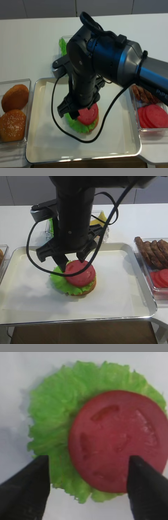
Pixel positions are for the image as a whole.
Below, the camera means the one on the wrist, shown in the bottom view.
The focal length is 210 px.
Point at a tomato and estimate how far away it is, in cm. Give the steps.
Location: (119, 439)
Endpoints: (73, 465), (164, 414)
Size in pixels = √((164 - 73)² + (465 - 414)²) = 104 px
Physical size ≈ 8.0 cm
Depth = focal length × physical size / size in pixels = 210 × 8.0 / 104 = 16.2 cm
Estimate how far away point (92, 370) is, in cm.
16.7
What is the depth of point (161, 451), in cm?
16.4
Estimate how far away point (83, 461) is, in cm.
16.5
